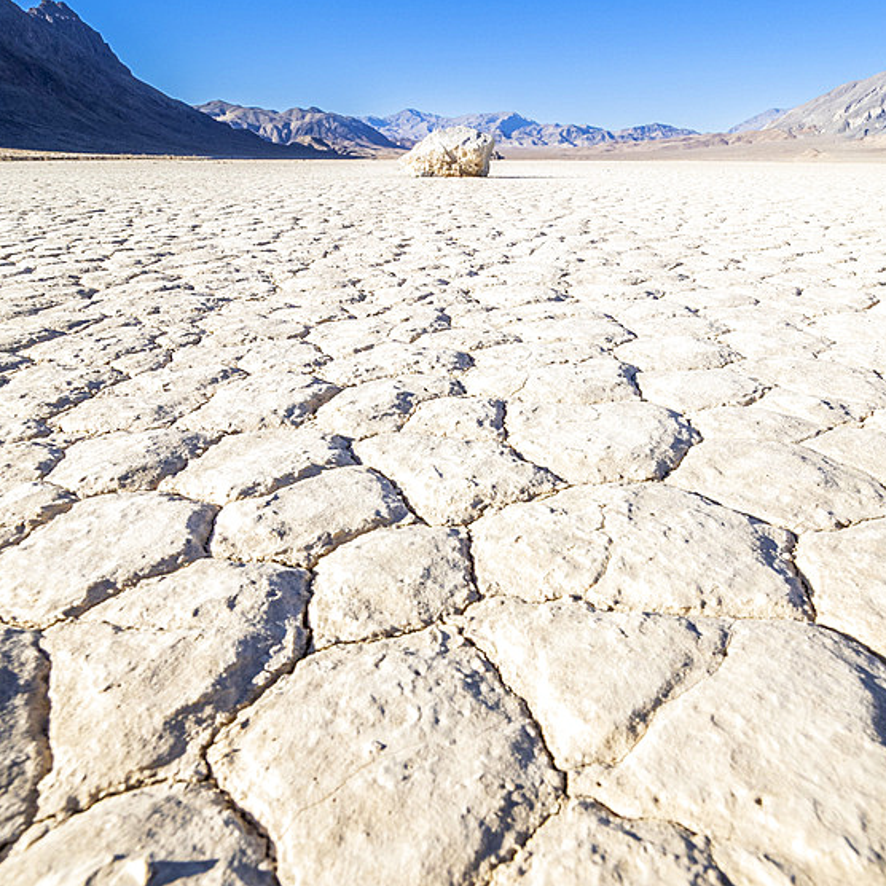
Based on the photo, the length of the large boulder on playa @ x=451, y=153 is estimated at 0.32 metres.
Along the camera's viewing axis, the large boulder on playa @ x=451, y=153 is 2.82 metres out.
